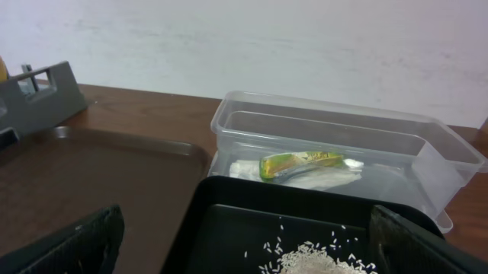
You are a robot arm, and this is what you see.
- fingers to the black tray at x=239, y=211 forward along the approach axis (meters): 0.17
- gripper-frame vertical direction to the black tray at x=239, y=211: down
